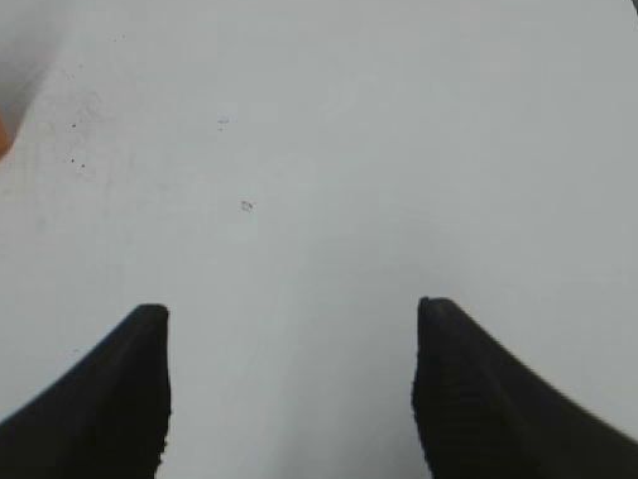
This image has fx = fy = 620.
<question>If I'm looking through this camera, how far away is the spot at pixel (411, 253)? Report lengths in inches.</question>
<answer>15.7</answer>
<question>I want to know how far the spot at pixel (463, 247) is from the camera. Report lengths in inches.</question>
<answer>15.8</answer>
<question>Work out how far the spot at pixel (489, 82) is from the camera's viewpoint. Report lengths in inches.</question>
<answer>19.3</answer>
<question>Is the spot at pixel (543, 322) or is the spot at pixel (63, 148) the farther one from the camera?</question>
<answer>spot at pixel (63, 148)</answer>
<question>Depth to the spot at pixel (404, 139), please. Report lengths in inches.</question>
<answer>17.9</answer>
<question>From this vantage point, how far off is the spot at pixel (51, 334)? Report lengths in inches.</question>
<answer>14.2</answer>
